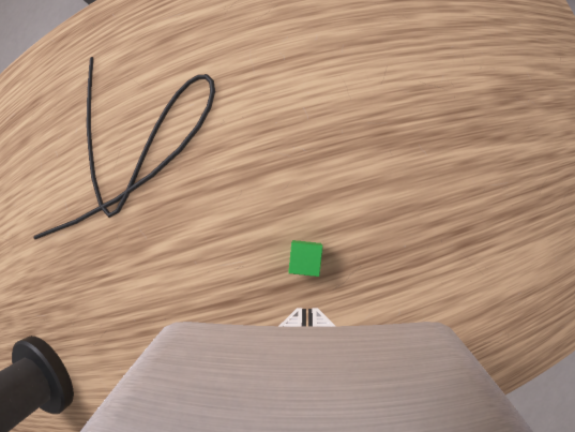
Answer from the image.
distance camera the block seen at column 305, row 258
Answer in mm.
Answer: 192 mm
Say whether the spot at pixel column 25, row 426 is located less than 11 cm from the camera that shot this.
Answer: Nope
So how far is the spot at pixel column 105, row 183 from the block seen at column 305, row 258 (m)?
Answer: 0.177 m
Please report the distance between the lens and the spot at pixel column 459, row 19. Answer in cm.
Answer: 20.5 cm
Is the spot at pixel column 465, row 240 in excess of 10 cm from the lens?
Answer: Yep
